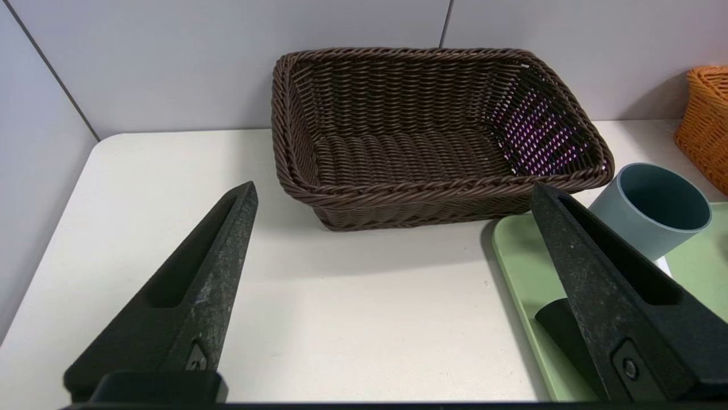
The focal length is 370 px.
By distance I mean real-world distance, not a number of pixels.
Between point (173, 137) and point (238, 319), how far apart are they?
0.251 m

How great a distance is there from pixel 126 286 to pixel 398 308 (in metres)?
0.244

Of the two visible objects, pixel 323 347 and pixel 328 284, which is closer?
pixel 323 347

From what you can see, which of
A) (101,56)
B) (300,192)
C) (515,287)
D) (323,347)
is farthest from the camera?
(101,56)

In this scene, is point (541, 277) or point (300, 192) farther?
point (541, 277)

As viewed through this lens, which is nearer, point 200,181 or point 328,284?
point 328,284

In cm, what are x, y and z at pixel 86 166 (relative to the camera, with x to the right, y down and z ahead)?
(-30.6, -4.0, 40.5)

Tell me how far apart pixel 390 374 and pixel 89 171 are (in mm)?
382

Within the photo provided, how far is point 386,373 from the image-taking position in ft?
0.964

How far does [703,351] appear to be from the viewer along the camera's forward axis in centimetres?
6.4

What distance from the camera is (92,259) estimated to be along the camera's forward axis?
0.338 m

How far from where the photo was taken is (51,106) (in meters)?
0.363

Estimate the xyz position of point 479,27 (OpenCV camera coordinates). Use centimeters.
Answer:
(12.8, -18.8, 39.1)

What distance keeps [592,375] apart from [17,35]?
1.858 ft

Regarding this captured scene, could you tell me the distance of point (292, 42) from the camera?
0.378m

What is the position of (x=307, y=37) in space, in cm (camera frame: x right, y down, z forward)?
(-5.5, -17.0, 37.7)

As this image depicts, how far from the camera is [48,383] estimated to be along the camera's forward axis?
27.5cm

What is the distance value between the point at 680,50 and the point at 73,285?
0.707 m

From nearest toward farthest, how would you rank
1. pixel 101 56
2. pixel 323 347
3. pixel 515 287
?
pixel 323 347 → pixel 515 287 → pixel 101 56

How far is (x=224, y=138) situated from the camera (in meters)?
0.445

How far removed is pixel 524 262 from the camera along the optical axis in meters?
0.361

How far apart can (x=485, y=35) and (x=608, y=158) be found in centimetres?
18.3

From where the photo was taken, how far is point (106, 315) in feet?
1.009
